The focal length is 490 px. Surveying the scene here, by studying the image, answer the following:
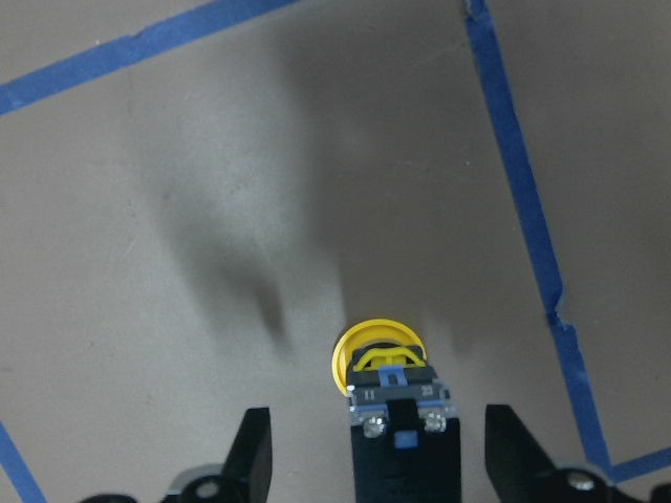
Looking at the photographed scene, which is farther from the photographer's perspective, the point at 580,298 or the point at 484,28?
the point at 580,298

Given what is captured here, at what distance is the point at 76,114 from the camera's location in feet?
0.600

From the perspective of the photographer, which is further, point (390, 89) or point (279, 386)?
point (279, 386)

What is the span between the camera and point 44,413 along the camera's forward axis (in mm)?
207

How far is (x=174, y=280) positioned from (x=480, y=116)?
13.7 centimetres

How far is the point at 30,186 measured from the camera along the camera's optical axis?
187 mm

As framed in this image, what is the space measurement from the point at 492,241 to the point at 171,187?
0.426ft

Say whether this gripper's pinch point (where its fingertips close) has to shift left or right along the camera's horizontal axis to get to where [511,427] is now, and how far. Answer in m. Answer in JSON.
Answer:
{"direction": "right", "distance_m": 0.035}

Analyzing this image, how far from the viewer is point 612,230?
19.9 centimetres

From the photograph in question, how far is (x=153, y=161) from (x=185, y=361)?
0.271ft

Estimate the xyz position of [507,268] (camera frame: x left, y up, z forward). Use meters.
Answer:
(-0.070, -0.006, 0.201)

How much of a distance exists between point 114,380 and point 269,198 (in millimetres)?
102

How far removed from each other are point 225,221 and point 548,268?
13.3 centimetres

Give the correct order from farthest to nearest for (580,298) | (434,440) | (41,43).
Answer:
(580,298) → (41,43) → (434,440)

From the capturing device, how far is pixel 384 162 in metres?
0.190

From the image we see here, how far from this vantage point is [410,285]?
7.91 inches

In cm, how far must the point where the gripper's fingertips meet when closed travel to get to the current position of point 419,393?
3.0

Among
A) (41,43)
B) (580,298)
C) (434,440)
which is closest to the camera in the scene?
(434,440)

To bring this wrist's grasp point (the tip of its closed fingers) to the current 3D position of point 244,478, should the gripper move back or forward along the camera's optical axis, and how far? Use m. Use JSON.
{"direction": "back", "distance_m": 0.047}

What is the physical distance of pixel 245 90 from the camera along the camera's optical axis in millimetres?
183

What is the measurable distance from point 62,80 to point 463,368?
196mm

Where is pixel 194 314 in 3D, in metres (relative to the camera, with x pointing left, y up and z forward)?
(0.059, -0.025, 0.200)

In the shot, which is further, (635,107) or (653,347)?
(653,347)

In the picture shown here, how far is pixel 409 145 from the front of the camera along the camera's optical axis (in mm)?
189

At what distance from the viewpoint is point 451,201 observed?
19.4 cm

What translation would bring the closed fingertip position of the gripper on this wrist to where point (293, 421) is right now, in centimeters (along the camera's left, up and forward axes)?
(3.2, -1.6, 5.2)

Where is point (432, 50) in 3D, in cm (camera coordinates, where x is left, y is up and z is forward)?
(-3.5, 7.6, 18.2)
